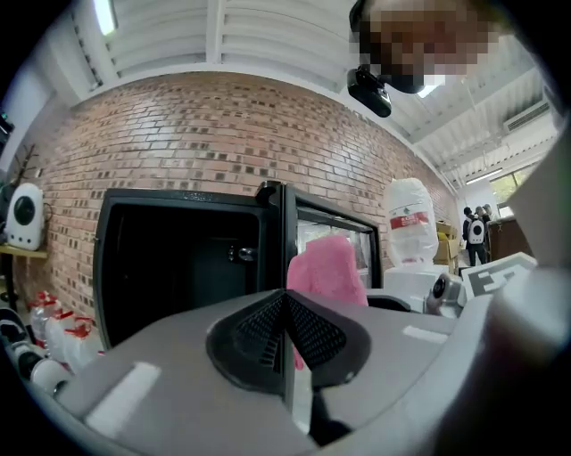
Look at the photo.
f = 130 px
Operator: What's the camera's distance to the spot at pixel [393, 121] in inches?
Robot: 56 inches
Operator: I need to know which of the spot at pixel [394, 264] and the spot at pixel [286, 112] is farther from the camera.
Robot: the spot at pixel [286, 112]
Operator: For this image, determine the depth of the spot at pixel [388, 225]. Answer in inches.
Robot: 24 inches
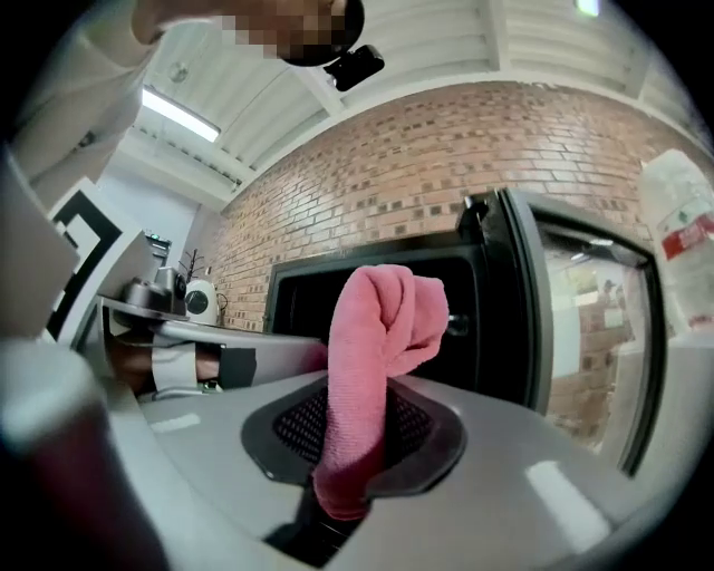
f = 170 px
Operator: What's the camera's distance to the spot at pixel [245, 279] in inches?
Robot: 43 inches
Operator: I need to know which of the spot at pixel [440, 202] and the spot at pixel [380, 268] is farther from the camera.
Robot: the spot at pixel [440, 202]
Operator: For this image, determine the depth of the spot at pixel [354, 371]. Answer in inches.
Robot: 3 inches
